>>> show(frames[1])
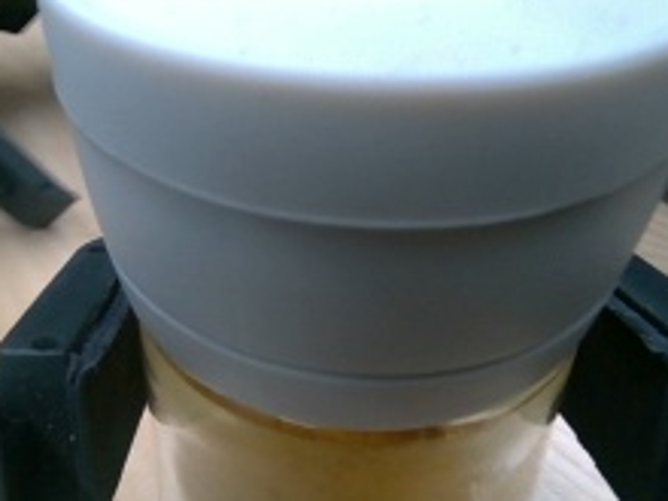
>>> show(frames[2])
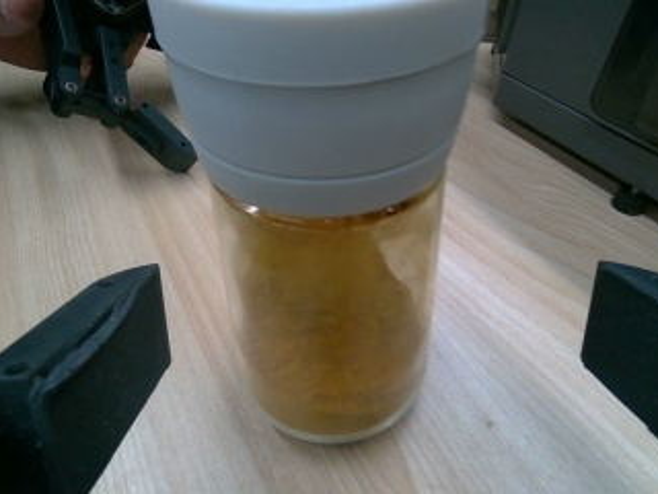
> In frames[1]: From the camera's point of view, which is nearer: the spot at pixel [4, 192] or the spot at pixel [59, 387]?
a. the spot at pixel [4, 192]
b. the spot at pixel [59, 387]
b
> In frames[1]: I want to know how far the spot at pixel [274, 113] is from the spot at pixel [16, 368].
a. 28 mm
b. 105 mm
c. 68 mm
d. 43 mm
d
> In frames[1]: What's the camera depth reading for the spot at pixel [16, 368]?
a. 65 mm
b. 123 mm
a
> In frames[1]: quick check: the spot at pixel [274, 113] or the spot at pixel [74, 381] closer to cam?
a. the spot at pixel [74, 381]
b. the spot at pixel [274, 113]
b
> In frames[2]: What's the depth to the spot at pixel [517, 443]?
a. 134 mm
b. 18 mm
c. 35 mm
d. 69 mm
a
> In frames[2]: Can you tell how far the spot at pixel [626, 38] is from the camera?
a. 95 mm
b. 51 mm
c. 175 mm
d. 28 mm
c
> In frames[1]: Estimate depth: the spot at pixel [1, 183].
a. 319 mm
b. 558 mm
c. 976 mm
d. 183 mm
d
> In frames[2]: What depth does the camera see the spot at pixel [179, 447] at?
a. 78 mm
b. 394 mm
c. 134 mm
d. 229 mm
c
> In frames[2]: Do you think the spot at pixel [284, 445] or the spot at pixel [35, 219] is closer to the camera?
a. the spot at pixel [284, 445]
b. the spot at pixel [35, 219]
a
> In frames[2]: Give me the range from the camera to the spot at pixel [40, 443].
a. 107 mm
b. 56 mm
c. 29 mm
b
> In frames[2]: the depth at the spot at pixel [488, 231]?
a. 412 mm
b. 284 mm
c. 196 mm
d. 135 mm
c
